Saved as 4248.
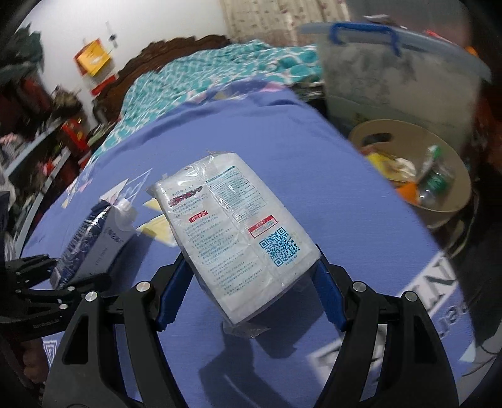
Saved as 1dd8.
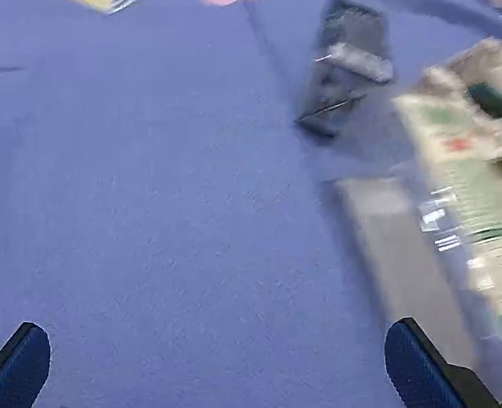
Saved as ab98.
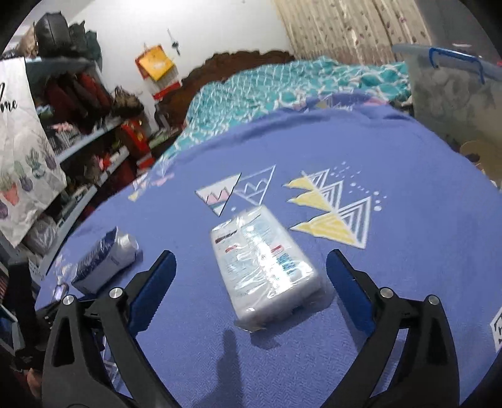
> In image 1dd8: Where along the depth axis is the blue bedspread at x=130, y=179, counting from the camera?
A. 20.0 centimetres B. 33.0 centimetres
A
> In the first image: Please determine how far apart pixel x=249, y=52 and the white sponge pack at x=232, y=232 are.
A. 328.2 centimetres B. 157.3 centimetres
B
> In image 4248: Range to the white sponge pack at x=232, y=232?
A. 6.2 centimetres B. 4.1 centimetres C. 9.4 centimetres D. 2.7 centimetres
C
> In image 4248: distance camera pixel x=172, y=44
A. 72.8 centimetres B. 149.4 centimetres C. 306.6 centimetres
B
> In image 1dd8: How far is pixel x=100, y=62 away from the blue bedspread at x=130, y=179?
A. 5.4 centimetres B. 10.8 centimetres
B
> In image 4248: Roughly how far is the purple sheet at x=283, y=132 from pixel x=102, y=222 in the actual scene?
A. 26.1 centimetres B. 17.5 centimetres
A
